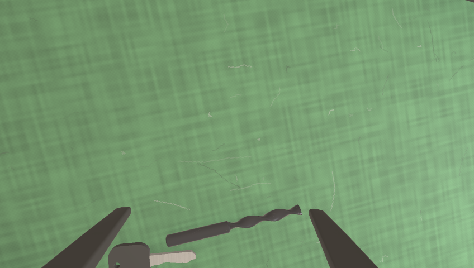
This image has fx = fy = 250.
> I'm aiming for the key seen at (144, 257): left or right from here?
I'd say left.
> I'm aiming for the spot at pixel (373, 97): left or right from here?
I'd say right.
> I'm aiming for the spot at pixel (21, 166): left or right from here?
I'd say left.
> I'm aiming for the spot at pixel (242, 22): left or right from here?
I'd say right.
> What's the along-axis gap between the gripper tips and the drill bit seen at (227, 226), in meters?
0.040 m along the approach axis.
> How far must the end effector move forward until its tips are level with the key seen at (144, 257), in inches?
Still 1.2 in.
